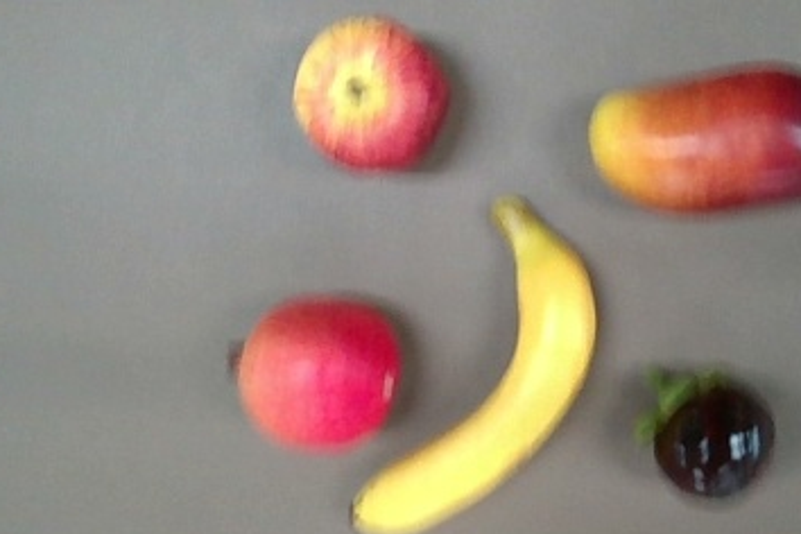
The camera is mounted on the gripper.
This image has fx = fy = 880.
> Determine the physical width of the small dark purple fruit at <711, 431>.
About 0.06 m.
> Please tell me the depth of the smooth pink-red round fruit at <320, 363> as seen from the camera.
About 0.42 m.
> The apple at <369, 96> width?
About 0.07 m.
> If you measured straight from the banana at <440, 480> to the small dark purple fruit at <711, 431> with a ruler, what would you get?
About 0.14 m.
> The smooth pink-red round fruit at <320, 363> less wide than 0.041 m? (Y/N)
N.
